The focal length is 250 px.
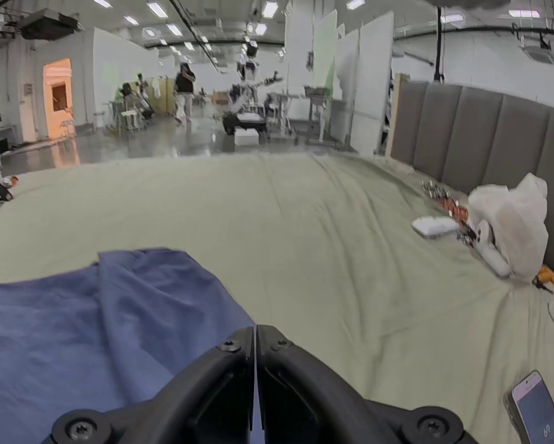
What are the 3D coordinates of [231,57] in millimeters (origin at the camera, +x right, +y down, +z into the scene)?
(-1210, -4639, 5846)

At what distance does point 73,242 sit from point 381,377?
1.605 ft

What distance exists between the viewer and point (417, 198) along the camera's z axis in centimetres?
57.2

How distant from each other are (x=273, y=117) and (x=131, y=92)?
11.931 feet

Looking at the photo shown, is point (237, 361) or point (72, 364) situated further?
point (72, 364)

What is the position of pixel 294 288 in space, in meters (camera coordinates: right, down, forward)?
(0.022, 0.082, 0.296)

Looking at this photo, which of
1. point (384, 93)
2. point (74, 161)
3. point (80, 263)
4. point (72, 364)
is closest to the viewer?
point (72, 364)

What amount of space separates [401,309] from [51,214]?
689mm

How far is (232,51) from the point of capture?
575.6 cm

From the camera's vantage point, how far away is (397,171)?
76.9 cm

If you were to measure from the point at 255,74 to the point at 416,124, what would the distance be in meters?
3.343

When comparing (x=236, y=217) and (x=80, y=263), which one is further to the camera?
(x=236, y=217)

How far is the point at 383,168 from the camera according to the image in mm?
752

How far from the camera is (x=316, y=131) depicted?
441.6 cm

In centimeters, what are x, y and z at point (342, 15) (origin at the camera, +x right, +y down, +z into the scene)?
(194.1, -570.5, 508.8)

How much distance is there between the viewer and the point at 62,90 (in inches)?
173.60

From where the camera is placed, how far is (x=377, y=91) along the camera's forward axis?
2.320 metres

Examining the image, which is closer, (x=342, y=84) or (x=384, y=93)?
(x=384, y=93)

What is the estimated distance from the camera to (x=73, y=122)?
4.706m

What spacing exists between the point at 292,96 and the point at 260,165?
325.2 cm

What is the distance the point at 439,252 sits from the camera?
1.245 feet

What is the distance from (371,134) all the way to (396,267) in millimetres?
2630

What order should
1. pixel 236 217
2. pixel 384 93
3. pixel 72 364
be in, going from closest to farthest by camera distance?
pixel 72 364
pixel 236 217
pixel 384 93
